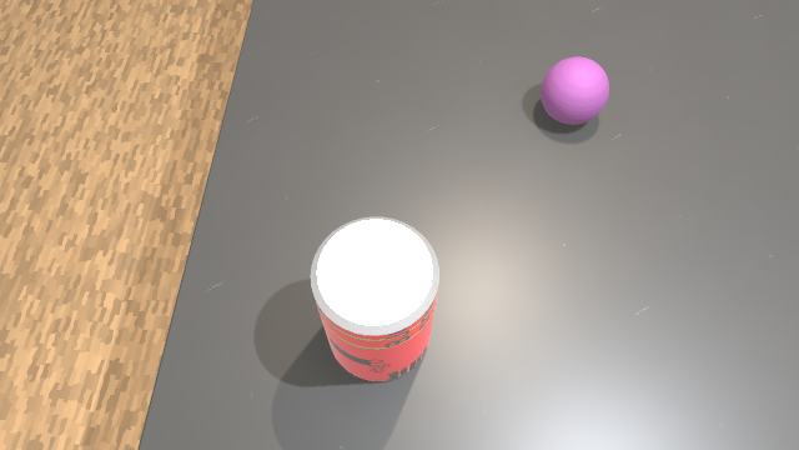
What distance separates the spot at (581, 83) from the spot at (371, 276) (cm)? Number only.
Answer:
26
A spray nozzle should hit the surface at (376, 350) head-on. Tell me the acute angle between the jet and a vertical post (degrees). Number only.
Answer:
90
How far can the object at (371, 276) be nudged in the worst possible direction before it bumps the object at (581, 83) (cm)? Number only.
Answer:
20
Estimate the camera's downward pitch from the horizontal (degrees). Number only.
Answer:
61
